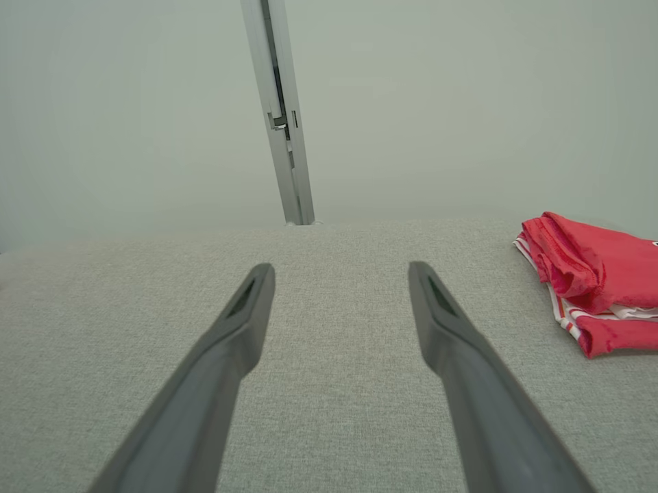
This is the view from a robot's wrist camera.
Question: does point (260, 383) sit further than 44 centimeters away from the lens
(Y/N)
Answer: N

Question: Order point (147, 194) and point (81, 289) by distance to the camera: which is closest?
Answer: Closer: point (81, 289)

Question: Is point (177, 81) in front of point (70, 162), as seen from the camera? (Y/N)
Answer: Y

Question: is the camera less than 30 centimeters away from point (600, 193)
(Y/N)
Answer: N

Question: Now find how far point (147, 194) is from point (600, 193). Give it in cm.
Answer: roughly 108.3 centimeters

